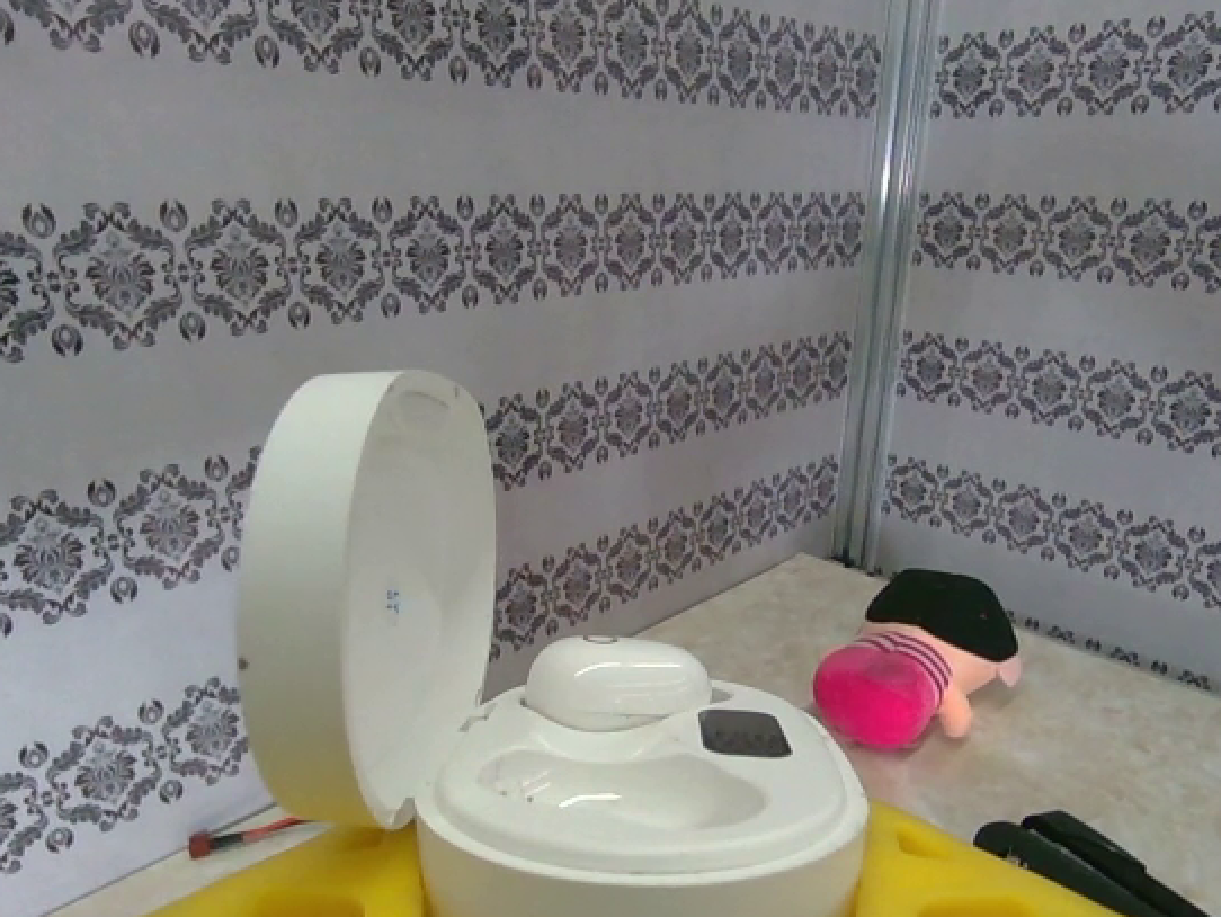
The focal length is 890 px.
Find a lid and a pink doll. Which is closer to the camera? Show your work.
Lid: at (343, 589), depth ≈ 6.0 cm
Pink doll: at (940, 638), depth ≈ 66.7 cm
Compare the depths: 6.0 < 66.7
Answer: lid
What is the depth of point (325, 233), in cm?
50.8
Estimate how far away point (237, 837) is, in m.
0.547
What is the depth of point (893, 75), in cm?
83.2
